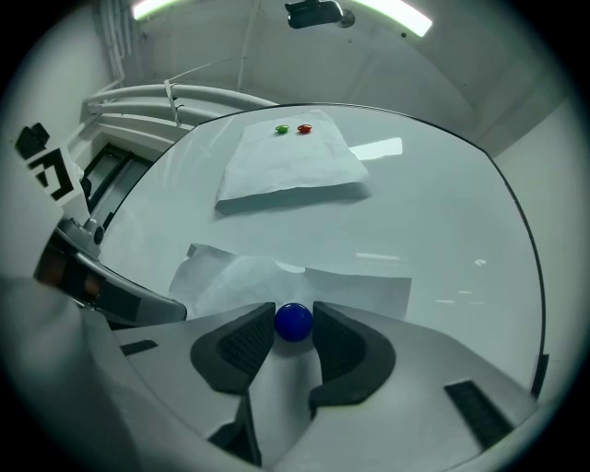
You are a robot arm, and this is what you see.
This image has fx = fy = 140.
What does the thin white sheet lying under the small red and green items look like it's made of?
It looks like it is made of paper or thin cloth.

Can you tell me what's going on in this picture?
A gripper holds a round blue object above a glossy white table, where small green and red objects sit on a white sheet farther back.

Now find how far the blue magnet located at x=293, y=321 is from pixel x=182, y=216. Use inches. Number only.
8.5

